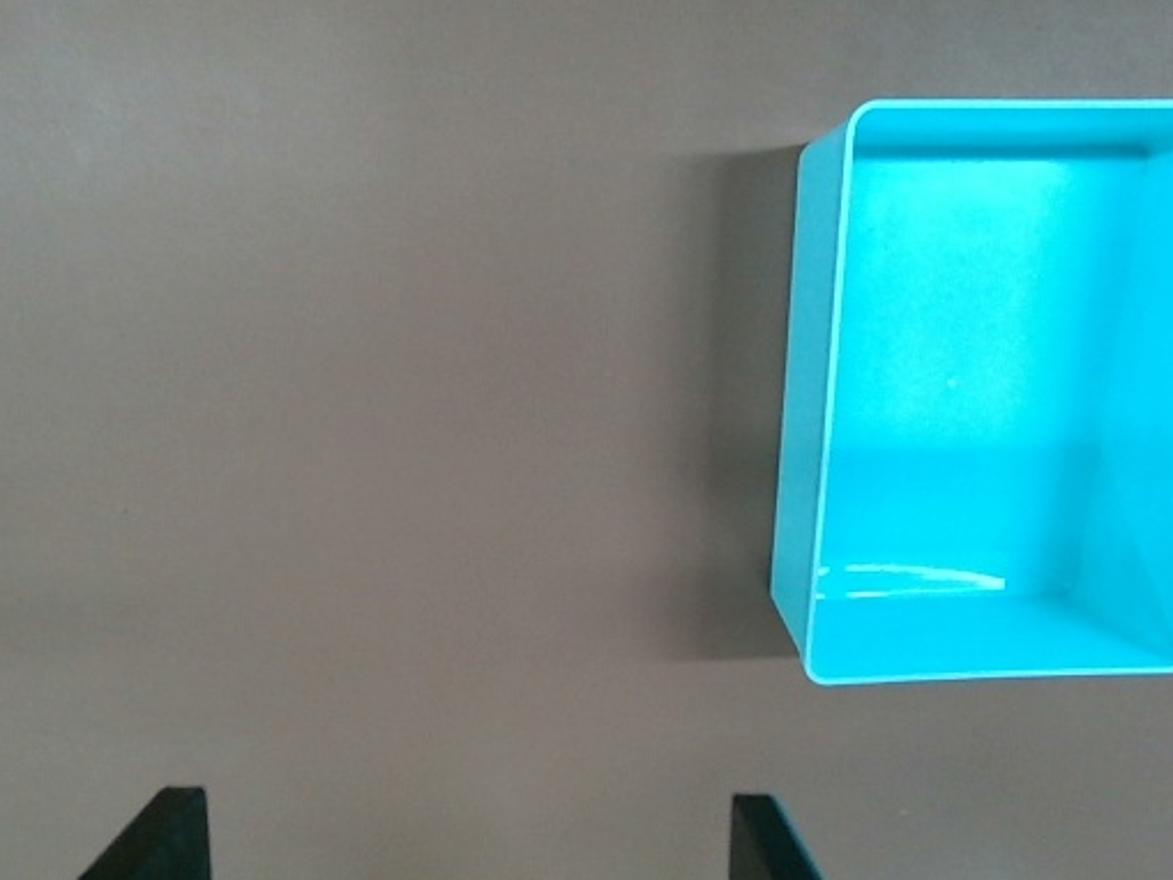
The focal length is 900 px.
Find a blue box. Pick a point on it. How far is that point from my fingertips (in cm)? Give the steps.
Where the fingertips would meet: at (477, 814), depth ≈ 16.4 cm
Blue box: at (1028, 279), depth ≈ 54.5 cm
Forward = object depth − fingertip depth = 54.5 − 16.4 = 38.1 cm
Right of the fingertips ≈ 31.4 cm
Down from the fingertips ≈ -18.9 cm
Straight-line distance = √(forward² + right² + down²) = √(38.1² + 31.4² + (-18.9)²) = 52.9 cm
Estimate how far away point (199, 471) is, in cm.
55.2
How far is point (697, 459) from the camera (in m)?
0.564
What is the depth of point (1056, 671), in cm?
50.6
